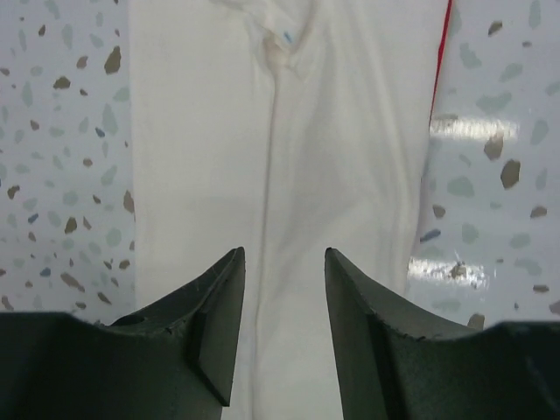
Measured at the fingertips, my distance to the cloth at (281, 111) is 15.7 centimeters.
